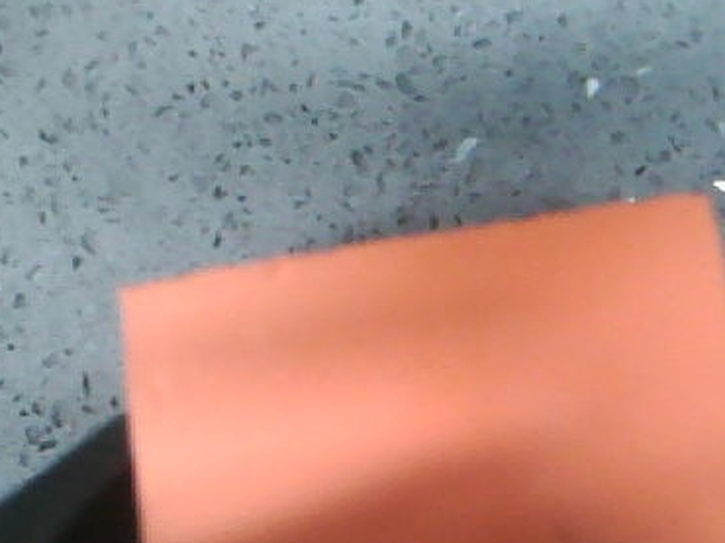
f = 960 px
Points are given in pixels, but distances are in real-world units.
The distance of the spot at (x=279, y=69) from the spot at (x=332, y=30) is about 0.4 inches.
The distance of the spot at (x=675, y=67) from the spot at (x=463, y=447) is about 3.9 inches.
The distance of the spot at (x=680, y=461) from the spot at (x=251, y=128) is about 3.8 inches.
The scene depth at the spot at (x=232, y=324) is 3.6 inches.
The depth of the spot at (x=463, y=447) is 3.5 inches.
